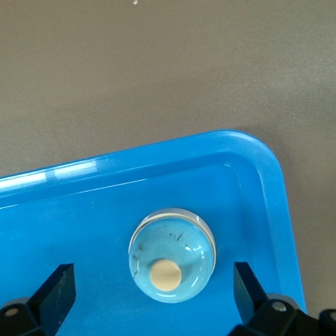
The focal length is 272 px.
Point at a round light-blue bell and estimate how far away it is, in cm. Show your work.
Pixel: (171, 255)
Endpoints: (172, 208), (172, 303)
Apparent size = 303 - 208 = 95 px
True size ≈ 6.4 cm
Distance = focal length · true size / apparent size = 272 · 6.4 / 95 = 18.3 cm
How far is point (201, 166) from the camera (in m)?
0.197
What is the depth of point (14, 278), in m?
0.226
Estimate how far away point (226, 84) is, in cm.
19.3
